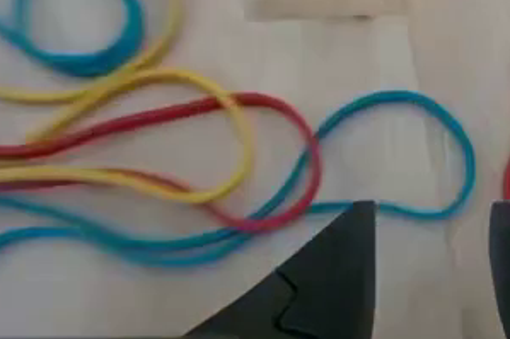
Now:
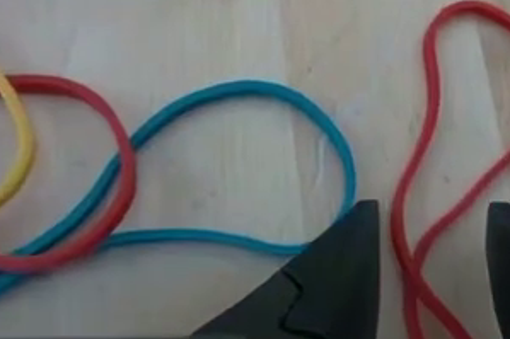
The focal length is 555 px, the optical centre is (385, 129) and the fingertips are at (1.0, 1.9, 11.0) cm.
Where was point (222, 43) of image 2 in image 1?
[368, 62]
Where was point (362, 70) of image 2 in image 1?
[473, 78]
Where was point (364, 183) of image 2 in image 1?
[480, 164]
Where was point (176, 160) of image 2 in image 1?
[345, 152]
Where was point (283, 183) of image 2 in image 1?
[421, 166]
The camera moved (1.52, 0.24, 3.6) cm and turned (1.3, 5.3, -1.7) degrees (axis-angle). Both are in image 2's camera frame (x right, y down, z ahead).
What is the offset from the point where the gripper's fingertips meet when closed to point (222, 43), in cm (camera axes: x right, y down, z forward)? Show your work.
In image 1: (368, 62)
Lens distortion: small
Without the rotation = (368, 62) rotated by (-1.3, -5.3, 1.7) degrees = (318, 73)
Parallax in x = 318 − 222 = 96 px
Pixels from centre = 318 − 385 = -67 px
Depth = (focal length × move right − pixels from centre × move ahead) / parallax = (555 × 1.52 − (-67) × 3.6) / 96 = (843.6 − (-241.2)) / 96 = 1084.8 / 96 = 11.3 cm
Right of the camera = (x − centre x) × depth / focal length = (222 − 385) × 11.3 / 555 = -3.3 cm
Down from the camera = (y − centre y) × depth / focal length = (43 − 129) × 11.3 / 555 = -1.8 cm
Offset = (right, down, depth) − fingertips = (-3.3, -1.8, 11.3) − (1.0, 1.9, 11.0) = (-4.3, -3.7, 0.3) cm
If I closed now, would that point be between the fingertips? no
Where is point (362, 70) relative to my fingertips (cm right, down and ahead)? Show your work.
In image 1: (473, 78)
Lens distortion: small
Without the rotation = (473, 78) rotated by (-1.3, -5.3, 1.7) degrees = (422, 93)
Parallax in x = 422 − 362 = 60 px
Pixels from centre = 422 − 385 = 37 px
Depth = (focal length × move right − pixels from centre × move ahead) / parallax = (555 × 1.52 − 37 × 3.6) / 60 = (843.6 − 133.2) / 60 = 710.4 / 60 = 11.8 cm
Right of the camera = (x − centre x) × depth / focal length = (362 − 385) × 11.8 / 555 = -0.5 cm
Down from the camera = (y − centre y) × depth / focal length = (70 − 129) × 11.8 / 555 = -1.3 cm
Offset = (right, down, depth) − fingertips = (-0.5, -1.3, 11.8) − (1.0, 1.9, 11.0) = (-1.5, -3.2, 0.8) cm
If I closed now, would that point be between the fingertips? no
